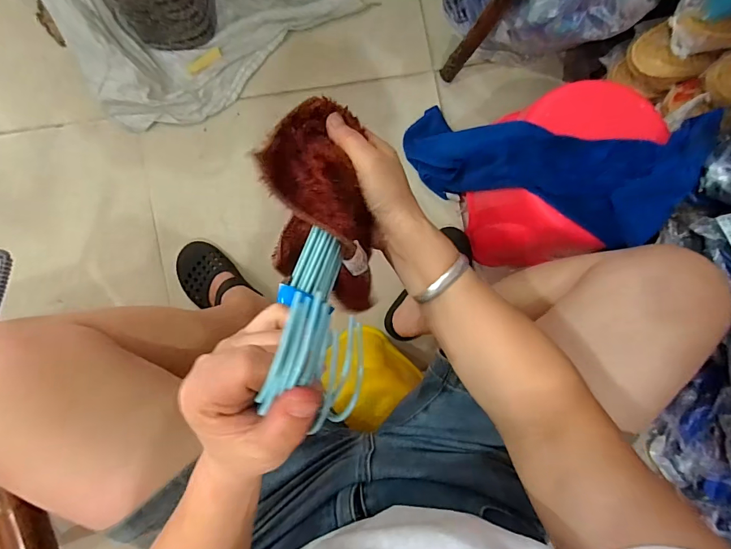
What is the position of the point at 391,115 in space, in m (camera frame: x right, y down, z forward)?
(0.052, -0.322, 0.817)

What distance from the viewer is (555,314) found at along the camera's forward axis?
48.9 centimetres

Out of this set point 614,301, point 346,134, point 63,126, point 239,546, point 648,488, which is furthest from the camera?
point 63,126

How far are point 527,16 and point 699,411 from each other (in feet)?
2.374

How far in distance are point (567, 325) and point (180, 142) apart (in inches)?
29.11

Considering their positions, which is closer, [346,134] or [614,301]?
[346,134]

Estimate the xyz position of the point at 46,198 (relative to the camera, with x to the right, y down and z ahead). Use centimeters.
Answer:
(-59.2, -14.1, 74.5)

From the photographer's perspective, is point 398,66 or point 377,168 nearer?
point 377,168

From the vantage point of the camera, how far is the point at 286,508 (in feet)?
1.360

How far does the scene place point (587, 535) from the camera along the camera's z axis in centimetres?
24.2

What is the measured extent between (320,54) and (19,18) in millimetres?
570

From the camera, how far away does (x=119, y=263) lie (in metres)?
0.767

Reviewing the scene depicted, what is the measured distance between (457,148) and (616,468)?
22.76 inches

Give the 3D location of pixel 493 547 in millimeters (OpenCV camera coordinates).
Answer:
(73, 156, 235)

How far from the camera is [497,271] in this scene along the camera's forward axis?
83.2cm

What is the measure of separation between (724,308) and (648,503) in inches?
11.20

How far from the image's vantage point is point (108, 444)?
36.7 cm

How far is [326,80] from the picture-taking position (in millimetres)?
806

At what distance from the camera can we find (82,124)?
2.489 feet

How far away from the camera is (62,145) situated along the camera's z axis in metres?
0.753

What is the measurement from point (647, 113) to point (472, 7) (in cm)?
37.1

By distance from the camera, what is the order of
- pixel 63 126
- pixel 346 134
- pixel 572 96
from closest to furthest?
pixel 346 134, pixel 572 96, pixel 63 126
